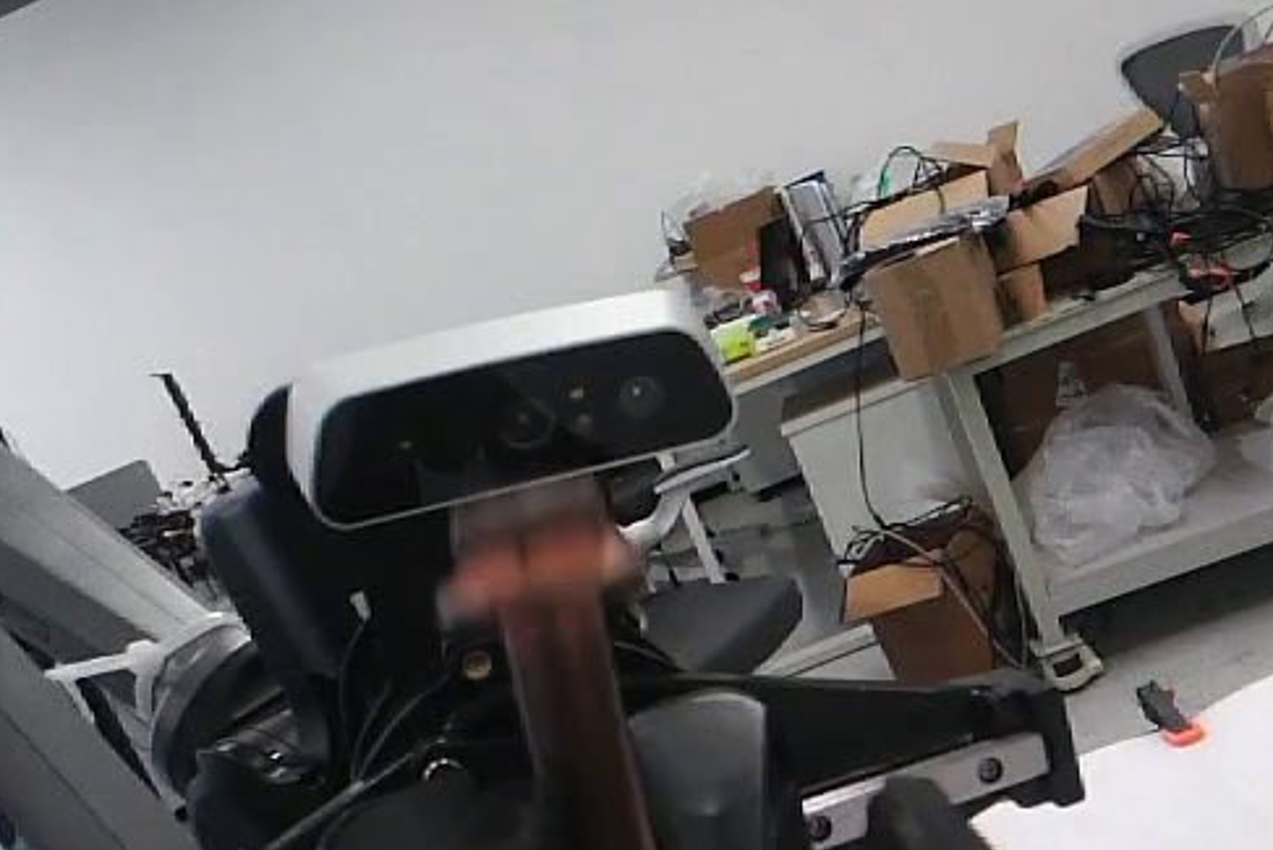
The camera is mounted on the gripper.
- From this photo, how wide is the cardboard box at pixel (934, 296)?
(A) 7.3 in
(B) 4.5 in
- (A) 7.3 in
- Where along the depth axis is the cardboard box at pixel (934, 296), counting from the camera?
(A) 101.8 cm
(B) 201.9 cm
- (B) 201.9 cm
